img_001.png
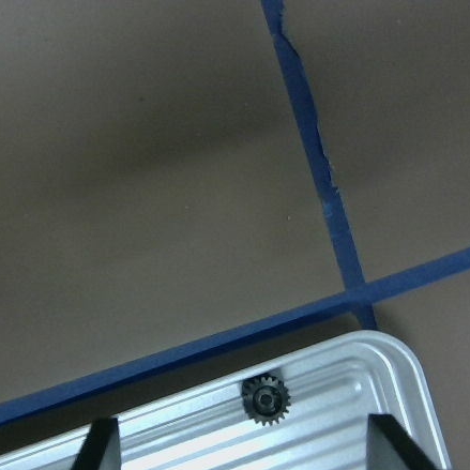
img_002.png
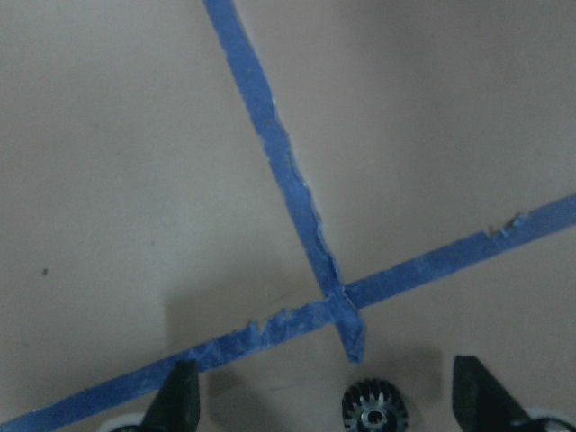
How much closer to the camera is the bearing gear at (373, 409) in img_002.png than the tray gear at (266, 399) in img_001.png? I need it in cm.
8 centimeters
